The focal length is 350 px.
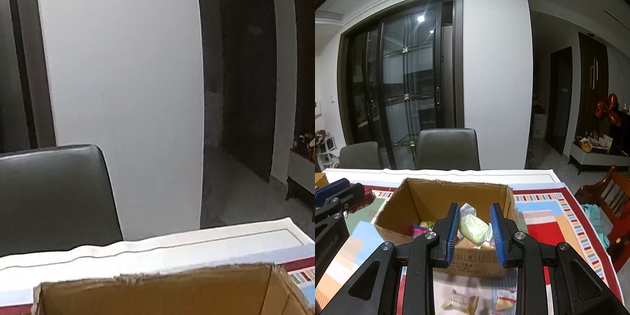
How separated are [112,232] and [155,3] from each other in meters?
0.872

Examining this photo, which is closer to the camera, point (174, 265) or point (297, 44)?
point (174, 265)

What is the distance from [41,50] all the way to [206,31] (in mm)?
2641

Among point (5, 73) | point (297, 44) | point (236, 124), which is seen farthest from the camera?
point (236, 124)

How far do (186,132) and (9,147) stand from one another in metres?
0.724

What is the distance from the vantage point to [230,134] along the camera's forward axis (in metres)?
3.583

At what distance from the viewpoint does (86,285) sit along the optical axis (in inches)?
11.30

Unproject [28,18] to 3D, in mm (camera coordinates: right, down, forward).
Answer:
(-419, -522, 1131)

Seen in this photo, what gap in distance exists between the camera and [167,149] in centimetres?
142.8

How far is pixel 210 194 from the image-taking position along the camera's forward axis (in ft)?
8.680

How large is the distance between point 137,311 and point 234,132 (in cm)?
334.1

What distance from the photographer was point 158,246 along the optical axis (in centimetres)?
63.0

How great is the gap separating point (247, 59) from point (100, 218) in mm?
2681

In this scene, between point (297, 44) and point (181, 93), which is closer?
point (181, 93)

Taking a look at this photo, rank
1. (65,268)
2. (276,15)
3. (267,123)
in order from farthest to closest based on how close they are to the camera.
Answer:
(267,123), (276,15), (65,268)

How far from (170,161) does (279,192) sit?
1.607 m

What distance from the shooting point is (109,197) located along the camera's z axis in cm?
86.5

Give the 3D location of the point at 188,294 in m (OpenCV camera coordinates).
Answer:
(0.032, 0.125, 0.310)

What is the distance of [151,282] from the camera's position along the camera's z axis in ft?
0.978

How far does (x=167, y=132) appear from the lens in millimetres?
1405

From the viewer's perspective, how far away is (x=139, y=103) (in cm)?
133.5

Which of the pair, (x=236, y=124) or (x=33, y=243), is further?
(x=236, y=124)

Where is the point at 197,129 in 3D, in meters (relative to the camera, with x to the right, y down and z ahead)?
(0.164, -0.116, 1.440)
